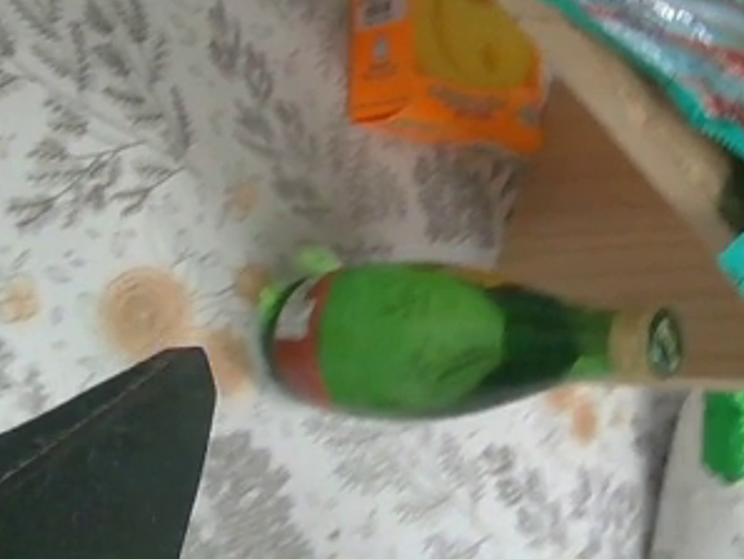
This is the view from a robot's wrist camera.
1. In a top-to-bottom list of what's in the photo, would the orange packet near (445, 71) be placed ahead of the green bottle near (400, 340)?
yes
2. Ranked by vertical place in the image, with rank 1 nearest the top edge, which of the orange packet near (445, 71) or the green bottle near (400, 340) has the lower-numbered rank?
the orange packet
